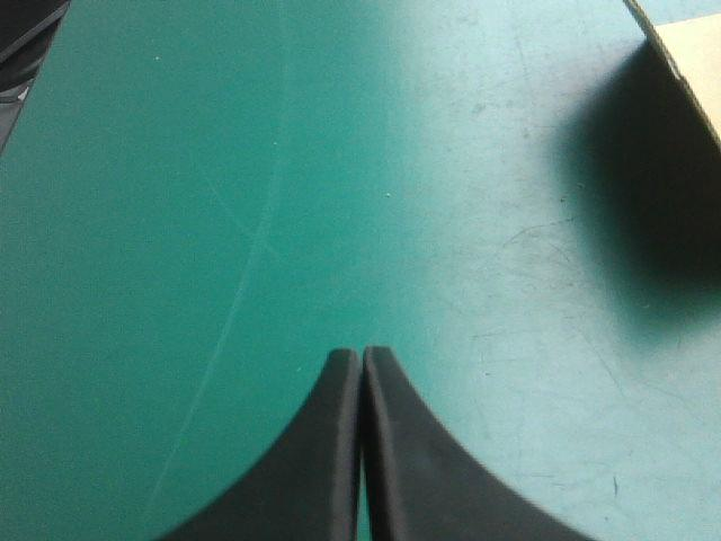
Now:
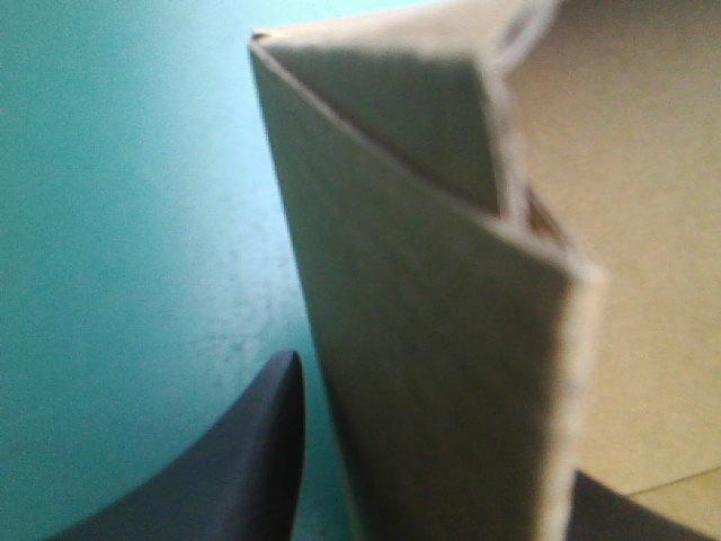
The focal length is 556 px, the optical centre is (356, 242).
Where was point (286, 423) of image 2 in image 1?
on the gripper
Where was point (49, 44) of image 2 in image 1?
out of view
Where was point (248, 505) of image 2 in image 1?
on the gripper
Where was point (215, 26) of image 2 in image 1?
out of view
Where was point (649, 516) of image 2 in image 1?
on the gripper
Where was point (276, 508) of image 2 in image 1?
on the gripper
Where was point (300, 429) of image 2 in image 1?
on the gripper
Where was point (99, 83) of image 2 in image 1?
out of view
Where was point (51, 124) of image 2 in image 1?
out of view
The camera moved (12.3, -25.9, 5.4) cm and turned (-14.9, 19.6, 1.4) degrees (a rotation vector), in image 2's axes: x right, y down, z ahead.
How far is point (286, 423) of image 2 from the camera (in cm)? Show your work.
Same point in image 1: it moves with the camera, so can't triangulate
Depth ~ 9.5 cm
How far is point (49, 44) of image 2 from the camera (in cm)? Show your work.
Same point in image 1: out of view, so can't triangulate
Depth ~ 32.4 cm
